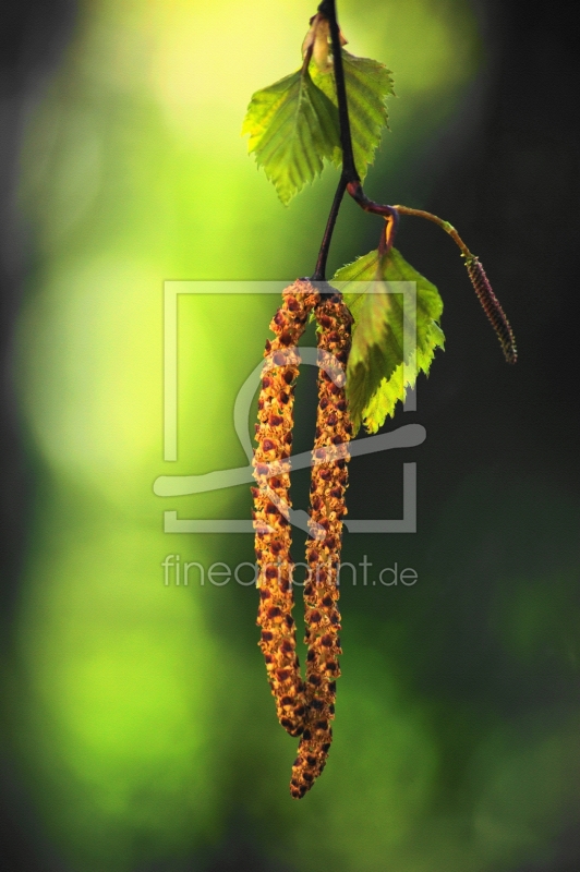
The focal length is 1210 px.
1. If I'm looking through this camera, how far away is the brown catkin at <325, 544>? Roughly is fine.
The scene depth at the brown catkin at <325, 544> is 149 mm.
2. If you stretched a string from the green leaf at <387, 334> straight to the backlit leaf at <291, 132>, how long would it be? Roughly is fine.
Going straight from the green leaf at <387, 334> to the backlit leaf at <291, 132> covers 31 mm.
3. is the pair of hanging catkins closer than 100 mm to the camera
No.
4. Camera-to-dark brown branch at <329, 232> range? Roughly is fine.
Along the camera's viewing axis, the dark brown branch at <329, 232> is 140 mm out.
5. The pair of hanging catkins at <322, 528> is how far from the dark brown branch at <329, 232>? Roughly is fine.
The 3D distance between the dark brown branch at <329, 232> and the pair of hanging catkins at <322, 528> comes to 36 mm.
